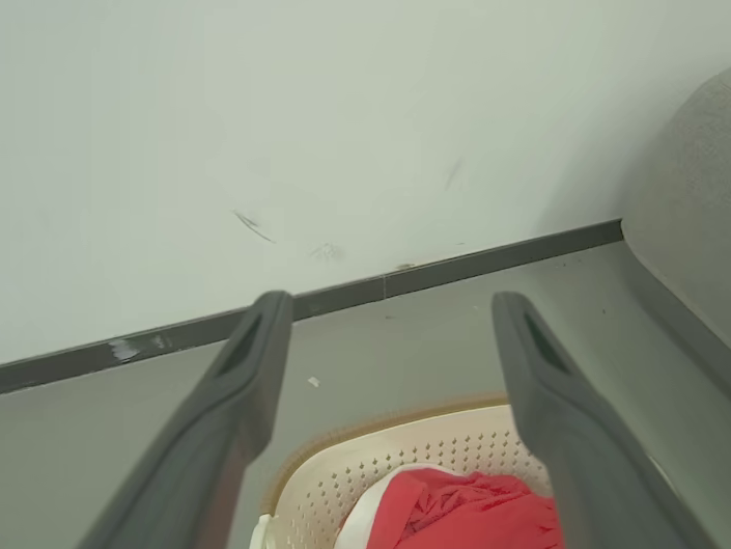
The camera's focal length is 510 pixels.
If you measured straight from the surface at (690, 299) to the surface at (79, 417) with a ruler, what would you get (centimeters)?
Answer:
Looks like 71.4 cm.
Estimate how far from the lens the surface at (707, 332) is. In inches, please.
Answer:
It's about 22.3 in away.
